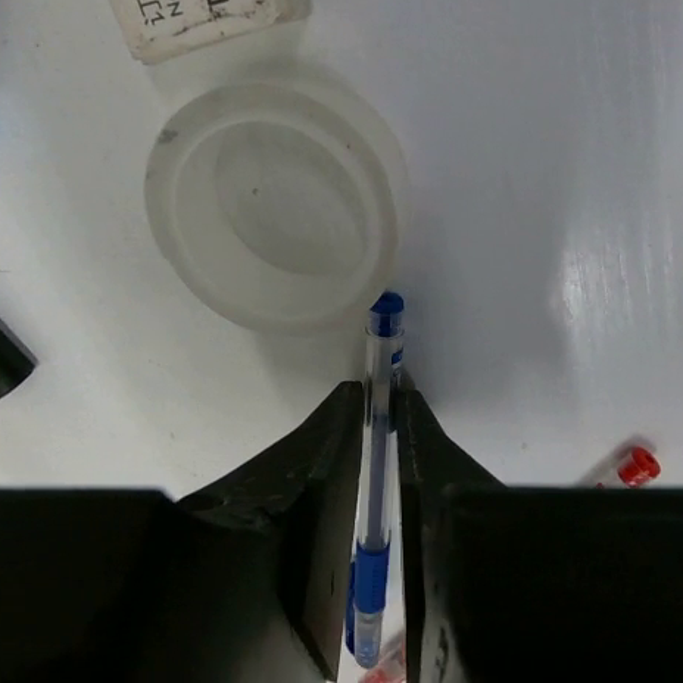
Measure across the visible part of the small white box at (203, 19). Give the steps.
Real span ≈ 3.1 cm
Opposite edges: (118, 19), (296, 19)
Span in pixels = 296 - 118 = 178 px
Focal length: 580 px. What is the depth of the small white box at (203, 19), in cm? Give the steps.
Distance = focal length × real span / span in pixels = 580 × 3.1 / 178 = 10.1 cm
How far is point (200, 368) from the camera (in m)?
0.157
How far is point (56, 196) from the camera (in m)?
0.136
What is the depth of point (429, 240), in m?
0.127
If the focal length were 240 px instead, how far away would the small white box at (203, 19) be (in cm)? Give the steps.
Distance = focal length × real span / span in pixels = 240 × 3.1 / 178 = 4.2 cm
